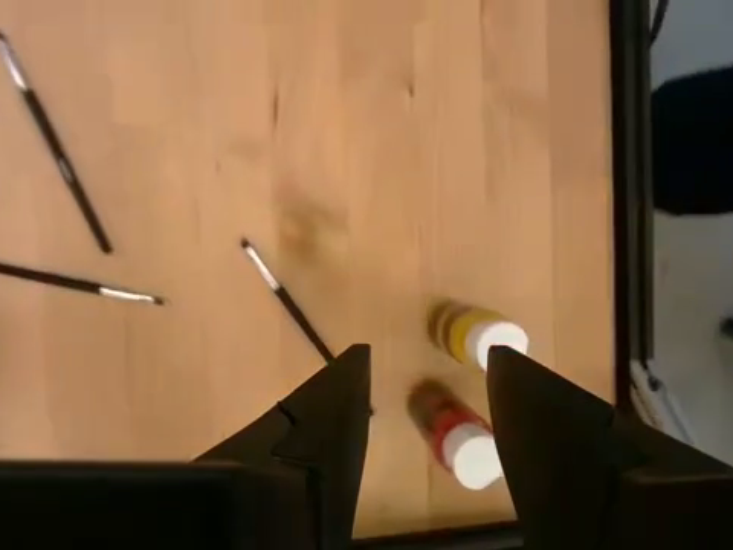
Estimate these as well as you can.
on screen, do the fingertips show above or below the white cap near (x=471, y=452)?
Above.
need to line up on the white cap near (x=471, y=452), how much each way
1.3 in to the right, 4.1 in down.
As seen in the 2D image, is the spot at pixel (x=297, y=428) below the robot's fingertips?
Yes.
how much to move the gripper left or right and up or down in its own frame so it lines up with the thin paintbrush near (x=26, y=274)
8.8 in to the left, 1.6 in down.
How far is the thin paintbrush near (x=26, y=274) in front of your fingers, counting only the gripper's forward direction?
7.0 in.
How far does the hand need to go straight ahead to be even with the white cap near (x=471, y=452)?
3.9 in.
